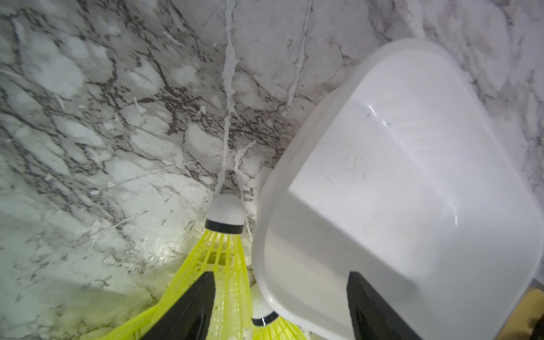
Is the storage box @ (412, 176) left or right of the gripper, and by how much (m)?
For the storage box @ (412, 176): 0.133 metres to the right.
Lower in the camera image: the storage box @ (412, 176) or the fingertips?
The fingertips are lower in the camera image.
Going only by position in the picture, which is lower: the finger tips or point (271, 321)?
In the picture, point (271, 321) appears lower than the finger tips.
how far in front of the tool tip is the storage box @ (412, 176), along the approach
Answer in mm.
About 102 millimetres along the axis.
